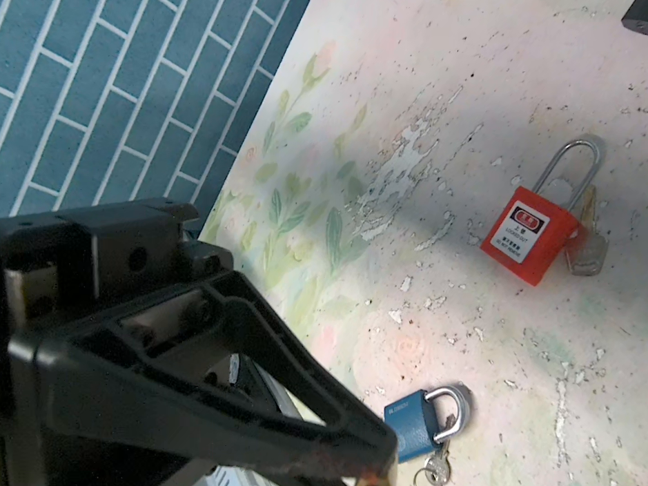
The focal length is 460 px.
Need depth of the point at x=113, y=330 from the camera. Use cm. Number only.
11.5
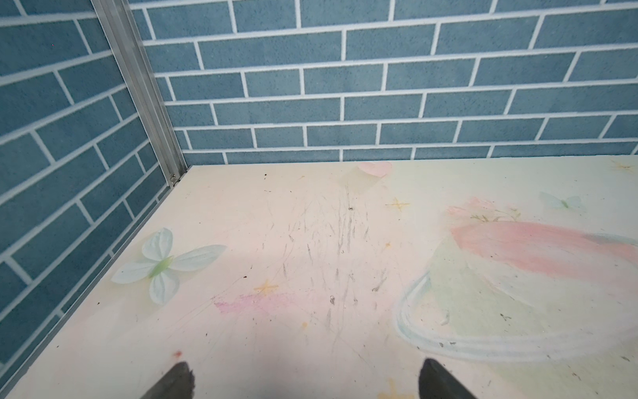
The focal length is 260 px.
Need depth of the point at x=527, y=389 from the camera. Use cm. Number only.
18.2
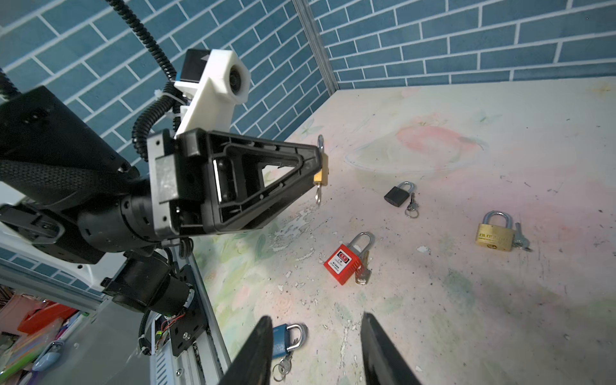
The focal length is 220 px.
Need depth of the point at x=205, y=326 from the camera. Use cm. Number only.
39.7
